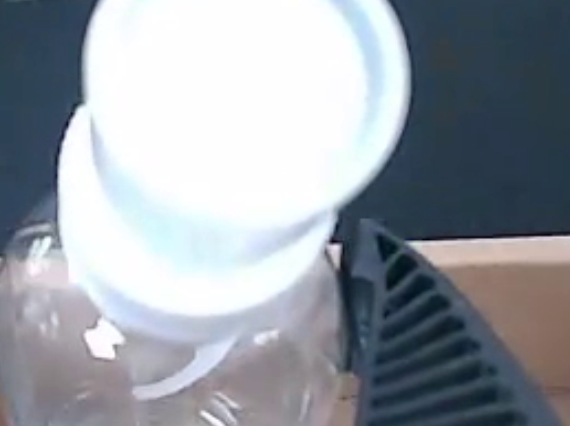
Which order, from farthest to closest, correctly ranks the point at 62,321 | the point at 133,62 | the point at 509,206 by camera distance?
1. the point at 509,206
2. the point at 62,321
3. the point at 133,62

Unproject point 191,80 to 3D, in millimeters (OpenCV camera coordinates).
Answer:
(-7, -10, 79)

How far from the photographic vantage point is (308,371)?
0.404 ft

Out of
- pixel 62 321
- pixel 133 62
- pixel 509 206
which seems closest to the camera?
pixel 133 62

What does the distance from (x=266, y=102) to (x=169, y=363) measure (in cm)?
4.4

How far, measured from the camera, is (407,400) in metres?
0.108

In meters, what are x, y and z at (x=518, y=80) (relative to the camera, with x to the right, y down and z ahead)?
(0.064, -0.037, 0.290)

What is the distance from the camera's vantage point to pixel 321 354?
123mm

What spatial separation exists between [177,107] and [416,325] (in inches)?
1.96

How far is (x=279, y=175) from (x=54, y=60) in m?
0.228

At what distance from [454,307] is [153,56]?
2.18 inches

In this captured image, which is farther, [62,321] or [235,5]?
[62,321]

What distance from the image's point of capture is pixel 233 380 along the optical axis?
11.9 cm

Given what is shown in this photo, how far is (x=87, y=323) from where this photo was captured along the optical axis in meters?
0.115

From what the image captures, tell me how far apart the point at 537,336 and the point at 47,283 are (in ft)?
0.421

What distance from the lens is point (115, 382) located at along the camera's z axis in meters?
0.117

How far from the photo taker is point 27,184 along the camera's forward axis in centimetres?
26.7

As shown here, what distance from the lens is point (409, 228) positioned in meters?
0.261

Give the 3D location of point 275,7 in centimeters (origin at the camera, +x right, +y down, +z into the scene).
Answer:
(-0.1, -1.6, 8.0)

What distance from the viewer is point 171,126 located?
7.8 cm

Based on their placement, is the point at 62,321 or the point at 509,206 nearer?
the point at 62,321
